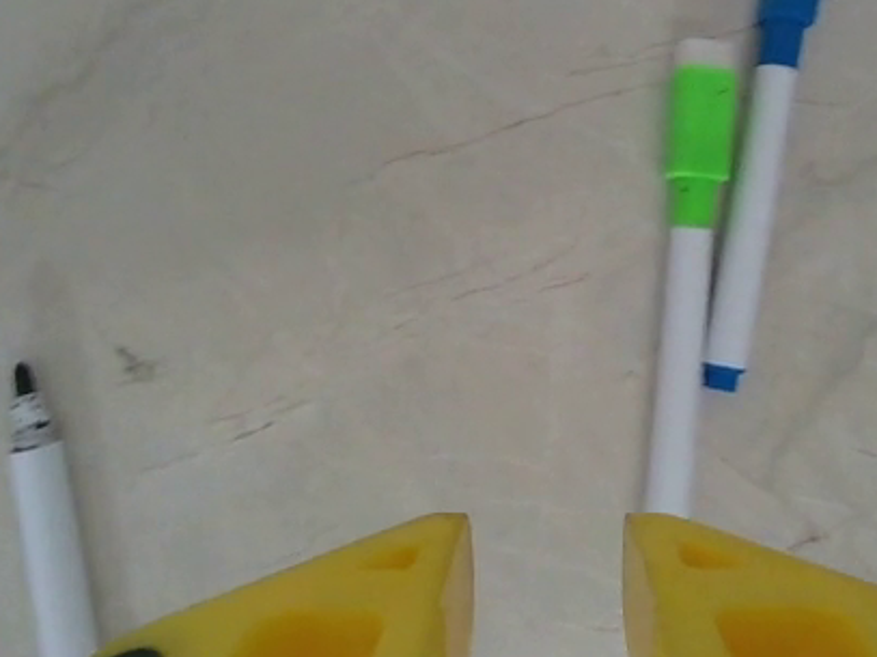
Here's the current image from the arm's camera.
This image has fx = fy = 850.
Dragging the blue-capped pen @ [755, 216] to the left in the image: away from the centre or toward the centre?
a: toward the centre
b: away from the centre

a

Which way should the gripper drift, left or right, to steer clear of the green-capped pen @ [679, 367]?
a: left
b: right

a

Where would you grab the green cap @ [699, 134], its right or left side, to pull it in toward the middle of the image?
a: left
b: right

a

